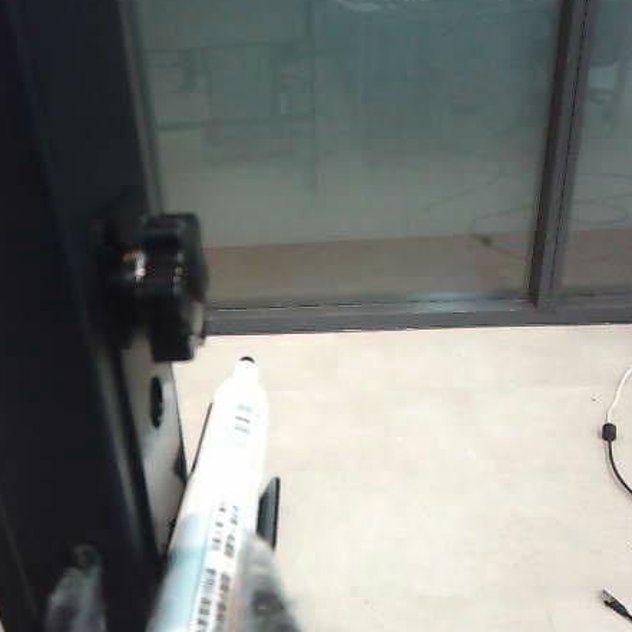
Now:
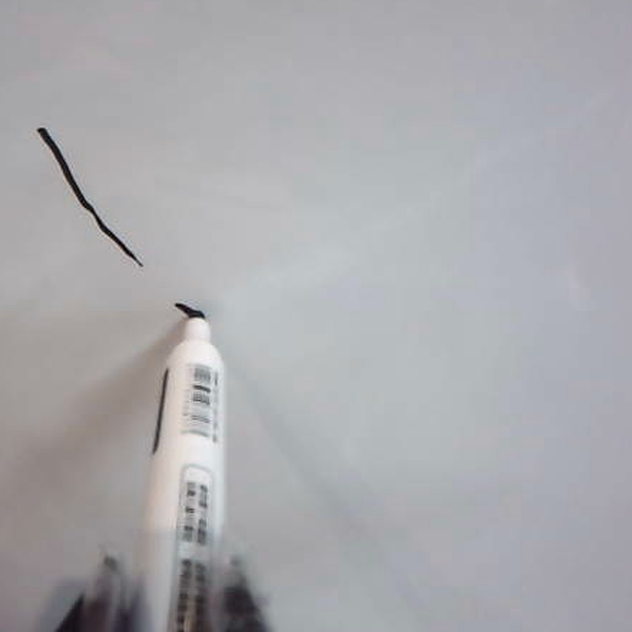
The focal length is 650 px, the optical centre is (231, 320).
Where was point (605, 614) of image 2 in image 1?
out of view
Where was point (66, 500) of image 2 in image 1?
out of view
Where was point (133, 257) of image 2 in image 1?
out of view
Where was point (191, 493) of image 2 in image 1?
moved
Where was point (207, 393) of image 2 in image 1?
moved
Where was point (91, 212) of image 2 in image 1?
out of view
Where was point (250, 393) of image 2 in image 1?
out of view
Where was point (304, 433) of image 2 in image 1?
out of view
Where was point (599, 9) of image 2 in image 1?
out of view
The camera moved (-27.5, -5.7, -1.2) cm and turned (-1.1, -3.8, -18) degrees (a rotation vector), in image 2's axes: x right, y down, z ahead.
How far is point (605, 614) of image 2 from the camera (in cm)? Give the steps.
Same point in image 1: out of view, so can't triangulate
Depth by eye ≈ 17.5 cm
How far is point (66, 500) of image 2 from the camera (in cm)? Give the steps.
Same point in image 1: out of view, so can't triangulate
Depth by eye ≈ 22.6 cm
